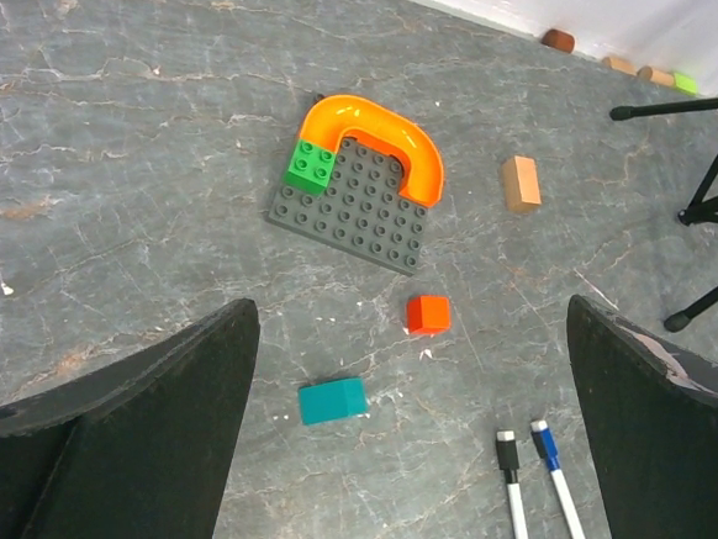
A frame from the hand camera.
Would you say the green brick at (312, 162) is narrower than 2 cm?
=> no
i want the grey baseplate at (364, 221) where the green brick at (312, 162) is. how far left/right, up/down and forward/back in camera terms? Report lengths in centimetres. Roughly is fine. Use signs: + is right and up and forward.
=> (-4, +4, -3)
